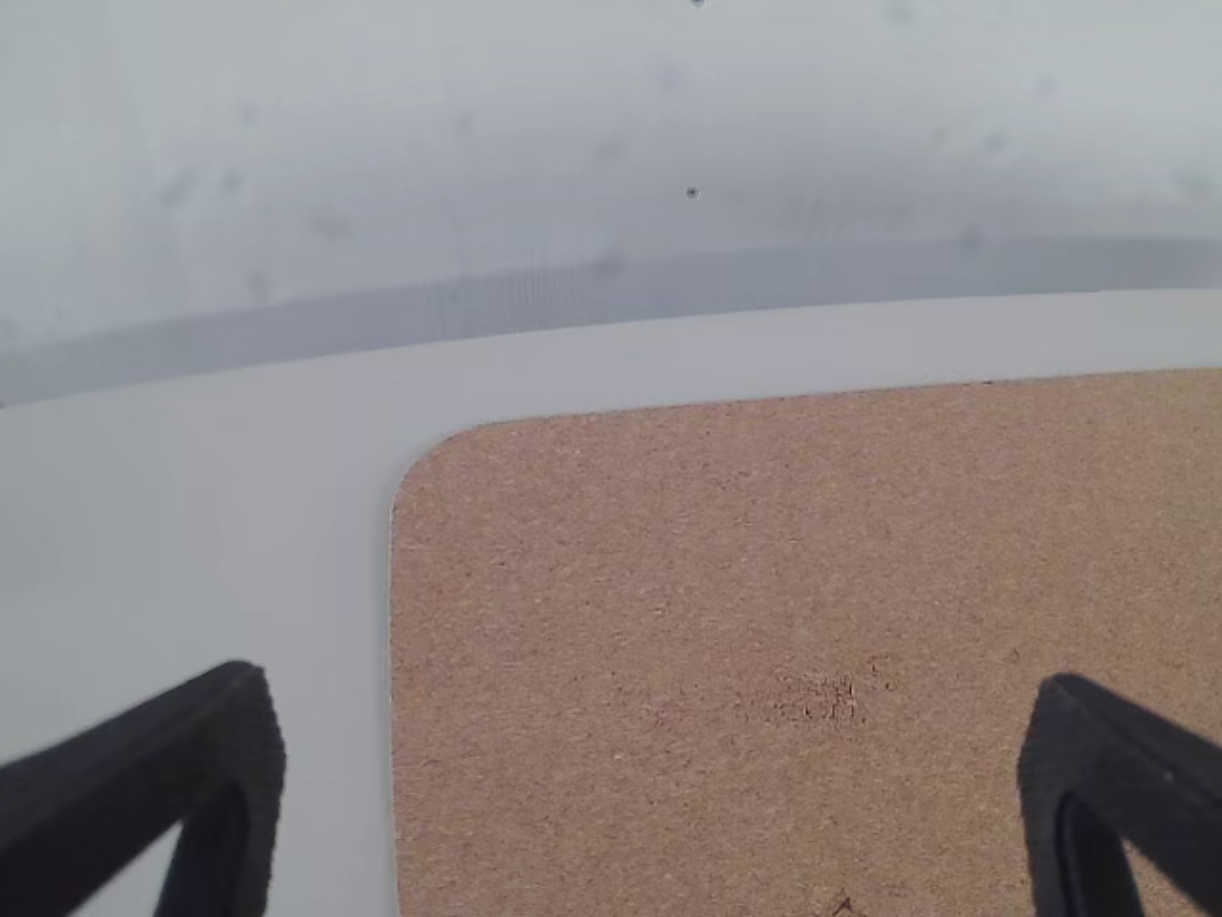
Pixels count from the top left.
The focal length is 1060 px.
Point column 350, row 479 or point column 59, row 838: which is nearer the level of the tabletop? Point column 350, row 479
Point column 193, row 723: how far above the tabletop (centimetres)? 20.5 cm
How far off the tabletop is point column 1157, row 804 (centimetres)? 20.8 cm
